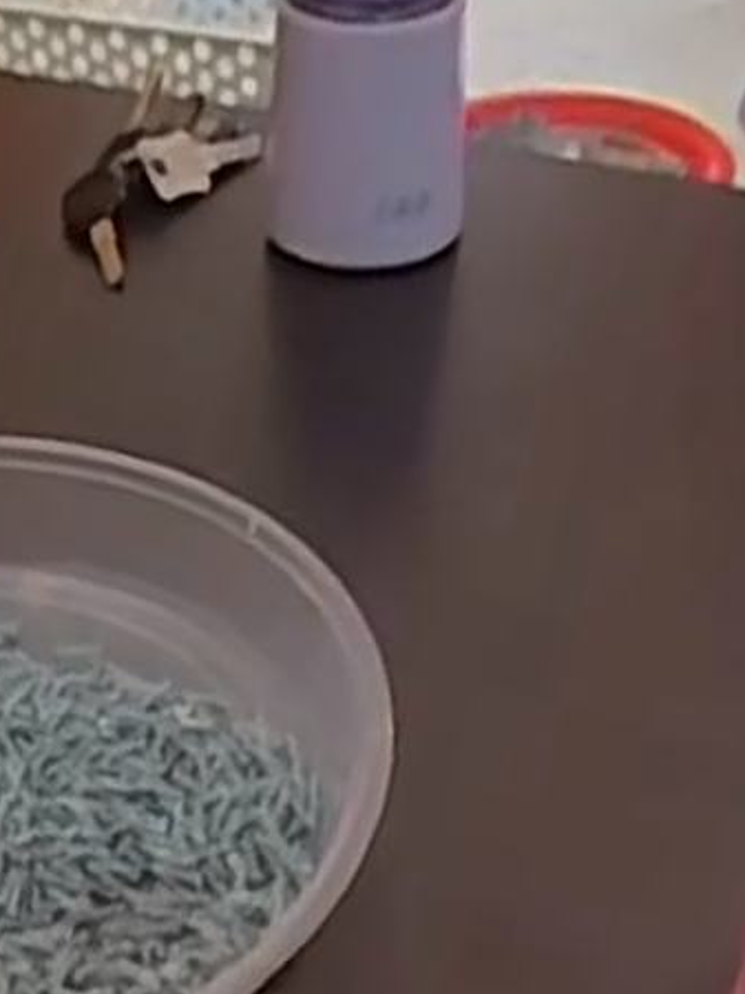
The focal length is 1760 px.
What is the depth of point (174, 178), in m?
0.674
